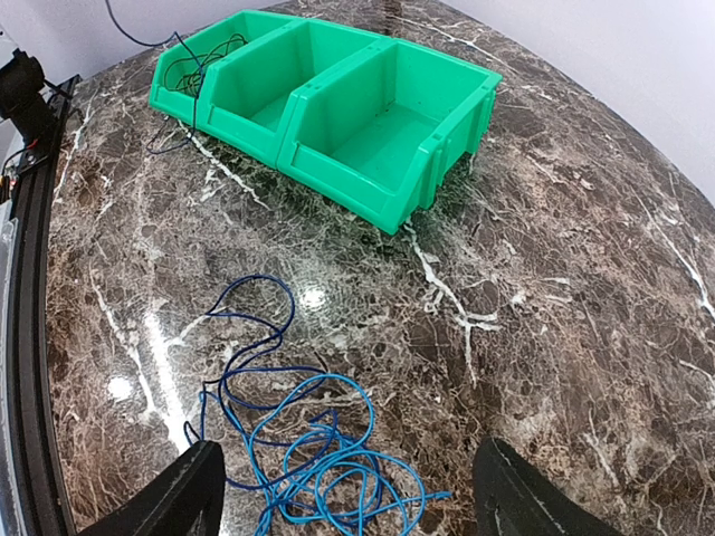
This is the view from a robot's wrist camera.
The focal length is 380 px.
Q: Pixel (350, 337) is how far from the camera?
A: ~10.3 inches
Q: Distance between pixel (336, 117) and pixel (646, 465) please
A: ~15.0 inches
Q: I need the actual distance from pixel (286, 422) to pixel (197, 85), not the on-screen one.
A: ~16.3 inches
